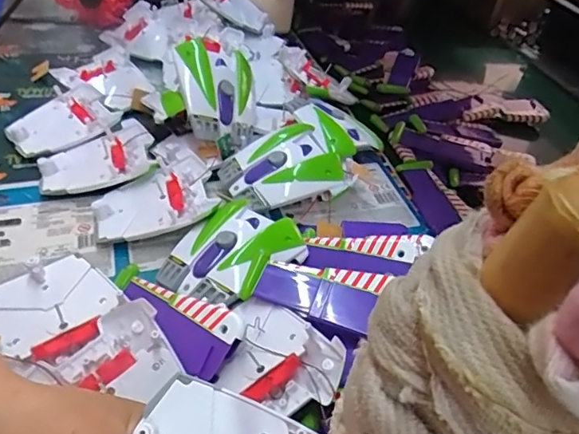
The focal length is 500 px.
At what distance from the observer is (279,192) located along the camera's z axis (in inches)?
18.87

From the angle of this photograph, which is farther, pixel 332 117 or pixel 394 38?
pixel 394 38

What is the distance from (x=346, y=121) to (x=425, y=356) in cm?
48.9

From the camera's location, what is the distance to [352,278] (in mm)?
385

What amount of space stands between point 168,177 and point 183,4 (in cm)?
41.6

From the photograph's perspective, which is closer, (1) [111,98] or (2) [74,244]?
(2) [74,244]

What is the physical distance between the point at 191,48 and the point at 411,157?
0.275 meters

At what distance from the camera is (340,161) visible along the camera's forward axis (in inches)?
19.70

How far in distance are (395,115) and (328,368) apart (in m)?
0.407

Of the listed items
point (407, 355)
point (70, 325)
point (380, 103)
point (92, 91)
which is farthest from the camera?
point (380, 103)

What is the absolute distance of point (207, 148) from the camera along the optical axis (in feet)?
1.733

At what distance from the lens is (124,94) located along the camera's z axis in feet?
1.984

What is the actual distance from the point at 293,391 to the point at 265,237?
0.134 metres

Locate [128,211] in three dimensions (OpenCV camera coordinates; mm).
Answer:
(-146, -5, 462)

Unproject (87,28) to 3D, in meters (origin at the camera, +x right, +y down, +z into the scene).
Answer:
(-0.295, -0.276, 0.749)

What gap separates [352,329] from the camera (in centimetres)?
36.1

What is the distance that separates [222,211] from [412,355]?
1.266 ft

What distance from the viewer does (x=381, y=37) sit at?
853 mm

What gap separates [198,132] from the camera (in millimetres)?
513

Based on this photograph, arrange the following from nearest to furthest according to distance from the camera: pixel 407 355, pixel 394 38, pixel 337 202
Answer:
pixel 407 355 → pixel 337 202 → pixel 394 38

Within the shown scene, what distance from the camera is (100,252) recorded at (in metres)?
0.444

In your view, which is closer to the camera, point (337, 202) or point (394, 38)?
point (337, 202)

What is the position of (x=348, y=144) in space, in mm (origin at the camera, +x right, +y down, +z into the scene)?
(62, -77, 528)
